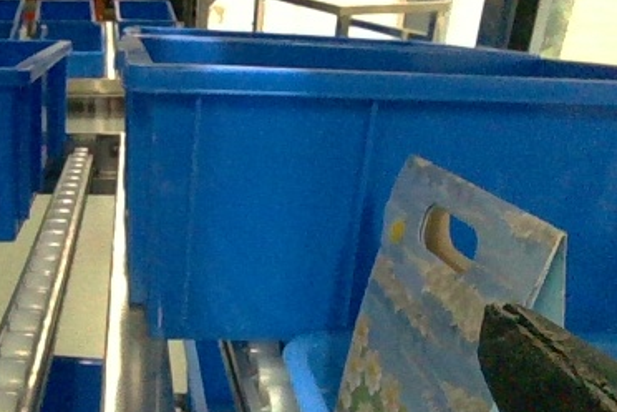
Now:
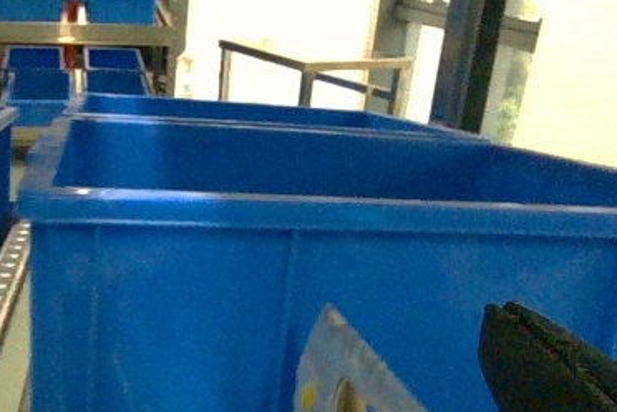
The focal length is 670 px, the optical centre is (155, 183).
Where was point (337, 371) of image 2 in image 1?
[425, 201]
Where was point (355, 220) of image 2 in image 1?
[430, 91]
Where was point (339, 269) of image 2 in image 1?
[413, 139]
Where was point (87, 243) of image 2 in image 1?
[188, 114]
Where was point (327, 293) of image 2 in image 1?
[402, 161]
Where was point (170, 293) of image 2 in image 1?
[261, 160]
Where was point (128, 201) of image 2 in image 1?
[227, 74]
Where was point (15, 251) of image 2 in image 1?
[75, 176]
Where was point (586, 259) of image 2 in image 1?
out of view
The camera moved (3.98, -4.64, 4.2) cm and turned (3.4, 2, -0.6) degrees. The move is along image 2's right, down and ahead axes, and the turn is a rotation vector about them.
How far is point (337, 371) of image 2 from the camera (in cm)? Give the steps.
In image 1: (425, 201)
Lens distortion: small
Corrected for the turn = (425, 201) rotated by (-3.4, -2, 0.6) degrees = (399, 243)
Shift in y = 243 - 371 = -128 px
Pixels from centre = 243 - 183 = 60 px
Depth = (focal length · move down - pixels from centre · move ahead) / shift = (670 · (-4.64) - 60 · 4.2) / (-128) = (-3108.8 - 252) / (-128) = -3360.8 / (-128) = 26.3 cm
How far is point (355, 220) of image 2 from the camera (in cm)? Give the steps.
In image 1: (430, 91)
Lens distortion: small
Corrected for the turn = (430, 91) rotated by (-3.4, -2, 0.6) degrees = (402, 135)
Shift in y = 135 - 220 = -85 px
Pixels from centre = 135 - 183 = -48 px
Depth = (focal length · move down - pixels from centre · move ahead) / shift = (670 · (-4.64) - (-48) · 4.2) / (-85) = (-3108.8 - (-201.6)) / (-85) = -2907.2 / (-85) = 34.2 cm
